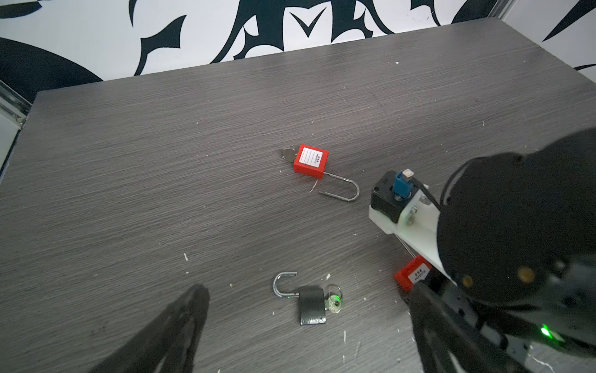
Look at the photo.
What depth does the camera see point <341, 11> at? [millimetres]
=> I'd say 489 mm.
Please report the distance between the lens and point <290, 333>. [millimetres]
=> Around 226 mm.
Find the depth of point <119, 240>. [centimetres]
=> The camera is 26.9 cm from point <119, 240>.
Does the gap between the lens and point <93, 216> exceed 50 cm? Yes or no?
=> no
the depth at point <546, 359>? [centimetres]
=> About 22.0 cm.
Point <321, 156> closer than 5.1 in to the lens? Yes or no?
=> no
